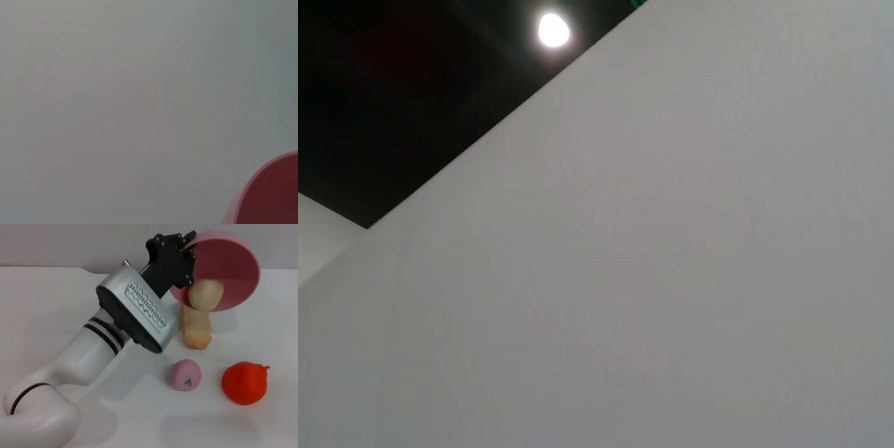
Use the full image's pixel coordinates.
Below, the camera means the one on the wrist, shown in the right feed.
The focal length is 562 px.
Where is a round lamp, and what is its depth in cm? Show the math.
Location: (552, 31)
Edge pixels: (537, 30), (569, 30)
Span in pixels = 569 - 537 = 32 px
True span ≈ 17.6 cm
Distance = focal length * true span / span in pixels = 562 * 17.6 / 32 = 309.1 cm
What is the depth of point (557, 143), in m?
1.063
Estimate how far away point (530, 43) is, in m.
3.762
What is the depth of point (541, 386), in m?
0.744
